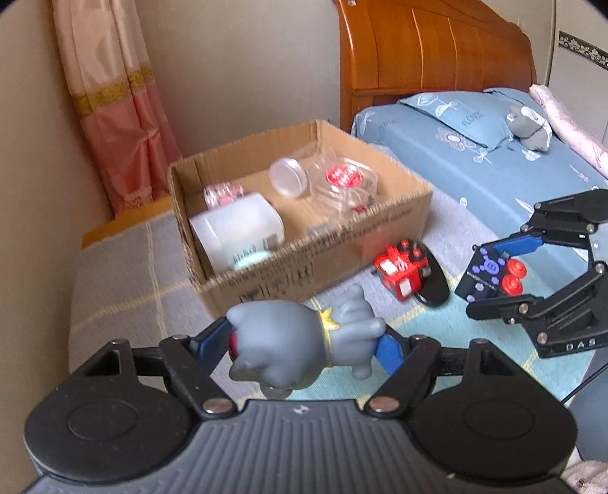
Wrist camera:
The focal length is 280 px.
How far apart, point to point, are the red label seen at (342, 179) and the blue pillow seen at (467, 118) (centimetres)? 81.3cm
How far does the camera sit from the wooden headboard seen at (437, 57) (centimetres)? 93.3cm
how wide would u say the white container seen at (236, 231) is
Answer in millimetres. 83mm
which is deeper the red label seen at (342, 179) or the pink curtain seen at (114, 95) the pink curtain
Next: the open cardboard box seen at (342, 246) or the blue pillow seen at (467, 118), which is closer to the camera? the open cardboard box
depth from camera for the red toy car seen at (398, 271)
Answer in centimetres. 25.7cm
